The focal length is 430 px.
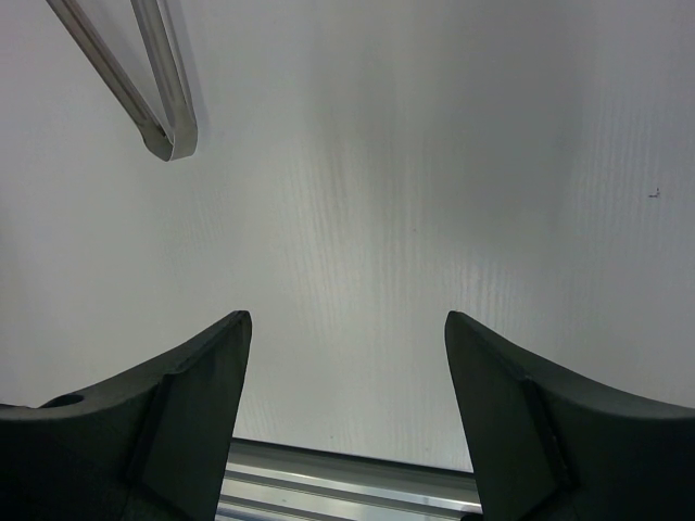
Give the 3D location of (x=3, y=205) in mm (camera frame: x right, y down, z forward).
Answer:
(-267, -46, 322)

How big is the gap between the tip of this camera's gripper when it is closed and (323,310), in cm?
12.9

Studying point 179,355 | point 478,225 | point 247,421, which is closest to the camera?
point 179,355

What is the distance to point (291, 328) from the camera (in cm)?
28.8

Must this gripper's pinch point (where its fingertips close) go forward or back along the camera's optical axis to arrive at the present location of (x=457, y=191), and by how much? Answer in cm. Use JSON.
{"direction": "forward", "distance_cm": 7.8}

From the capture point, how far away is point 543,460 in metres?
0.074

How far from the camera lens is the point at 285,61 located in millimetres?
229

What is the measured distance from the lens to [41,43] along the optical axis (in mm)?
265

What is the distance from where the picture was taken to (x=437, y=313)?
0.836ft

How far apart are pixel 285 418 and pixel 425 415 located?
0.106 m

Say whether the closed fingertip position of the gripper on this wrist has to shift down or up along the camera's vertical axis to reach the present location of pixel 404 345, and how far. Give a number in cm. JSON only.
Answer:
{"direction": "down", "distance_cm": 3.1}

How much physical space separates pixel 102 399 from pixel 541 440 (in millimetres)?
78

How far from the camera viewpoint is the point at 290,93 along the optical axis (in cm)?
23.4

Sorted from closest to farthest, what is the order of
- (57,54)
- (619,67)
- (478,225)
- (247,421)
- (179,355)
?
(179,355)
(619,67)
(478,225)
(57,54)
(247,421)

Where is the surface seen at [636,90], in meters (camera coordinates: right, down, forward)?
(0.129, -0.079, 0.191)

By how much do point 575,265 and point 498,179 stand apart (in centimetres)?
6.1

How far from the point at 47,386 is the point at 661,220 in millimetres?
486

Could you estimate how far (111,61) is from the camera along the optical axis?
24.7 centimetres

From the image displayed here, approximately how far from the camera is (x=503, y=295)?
0.240 meters

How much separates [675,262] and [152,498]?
0.243 m

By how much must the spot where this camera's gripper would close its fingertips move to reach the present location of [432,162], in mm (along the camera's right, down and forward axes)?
(45, -74, 77)

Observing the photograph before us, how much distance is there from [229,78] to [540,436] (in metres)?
0.238

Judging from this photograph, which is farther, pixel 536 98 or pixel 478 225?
pixel 478 225

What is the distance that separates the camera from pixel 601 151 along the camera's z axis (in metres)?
0.203

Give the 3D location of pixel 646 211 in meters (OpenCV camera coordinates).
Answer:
(0.144, -0.027, 0.206)
